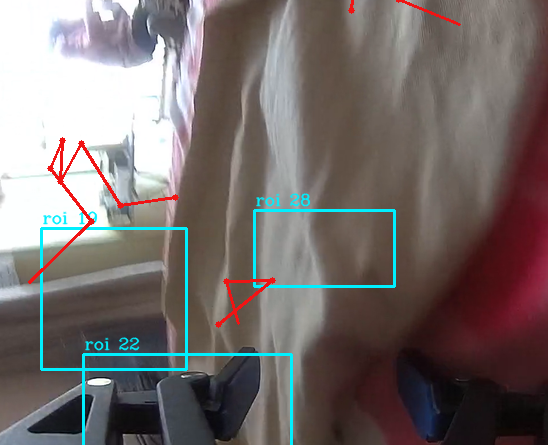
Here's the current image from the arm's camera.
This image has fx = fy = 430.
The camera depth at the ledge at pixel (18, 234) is 1.8 m.
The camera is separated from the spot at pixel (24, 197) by 2.1 m.
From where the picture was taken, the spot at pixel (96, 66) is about 2.4 m away.
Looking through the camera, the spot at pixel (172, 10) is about 1.8 m away.
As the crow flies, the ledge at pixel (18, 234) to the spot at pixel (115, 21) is 1.4 m.
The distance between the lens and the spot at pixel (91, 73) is 2.6 m.
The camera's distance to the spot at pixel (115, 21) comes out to 2.3 m.
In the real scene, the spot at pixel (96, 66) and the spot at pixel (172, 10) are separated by 0.9 m, point to point.
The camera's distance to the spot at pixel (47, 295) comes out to 1.5 m.
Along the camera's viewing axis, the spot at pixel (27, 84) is 2.5 m out.
